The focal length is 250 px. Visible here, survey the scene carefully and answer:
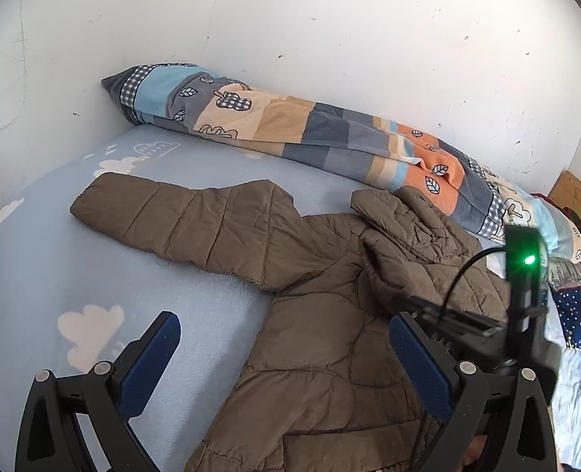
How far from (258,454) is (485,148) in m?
1.30

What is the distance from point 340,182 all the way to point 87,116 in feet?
2.47

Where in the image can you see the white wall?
[328, 31]

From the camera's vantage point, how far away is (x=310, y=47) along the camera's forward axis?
2.673 feet

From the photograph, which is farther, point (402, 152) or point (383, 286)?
point (402, 152)

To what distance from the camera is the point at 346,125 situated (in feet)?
1.99

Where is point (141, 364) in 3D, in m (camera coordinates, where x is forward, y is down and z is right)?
(0.066, 0.044, -0.051)

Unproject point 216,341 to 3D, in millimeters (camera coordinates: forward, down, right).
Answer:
(247, 114, -80)

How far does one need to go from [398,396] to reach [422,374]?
17.9 centimetres

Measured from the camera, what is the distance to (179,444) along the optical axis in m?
0.15

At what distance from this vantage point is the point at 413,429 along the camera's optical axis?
0.17 meters

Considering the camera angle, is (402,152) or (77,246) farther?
(402,152)

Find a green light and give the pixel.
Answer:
(529, 261)

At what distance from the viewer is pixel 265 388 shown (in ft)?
0.61

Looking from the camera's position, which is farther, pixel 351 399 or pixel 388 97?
pixel 388 97

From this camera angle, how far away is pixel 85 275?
0.837 feet

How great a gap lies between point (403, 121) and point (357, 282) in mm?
894

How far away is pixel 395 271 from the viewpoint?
27.1 cm

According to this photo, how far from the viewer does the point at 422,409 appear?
0.19m
